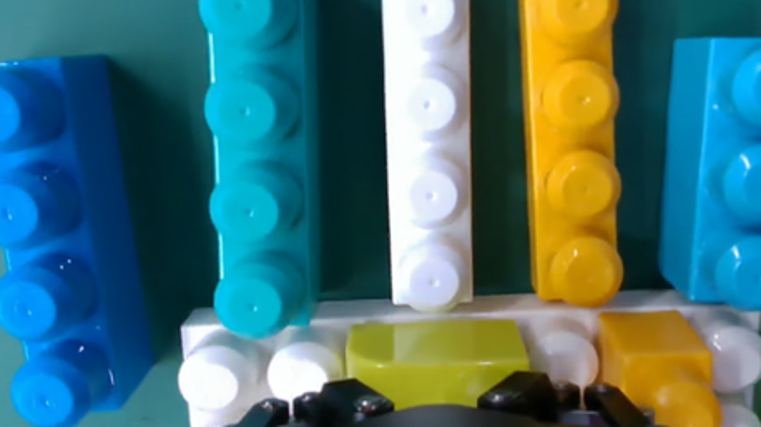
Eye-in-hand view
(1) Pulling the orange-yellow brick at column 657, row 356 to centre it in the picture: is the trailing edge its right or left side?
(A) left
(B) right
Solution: B
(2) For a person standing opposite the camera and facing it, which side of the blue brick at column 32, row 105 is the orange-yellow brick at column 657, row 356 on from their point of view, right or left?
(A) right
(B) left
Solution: B
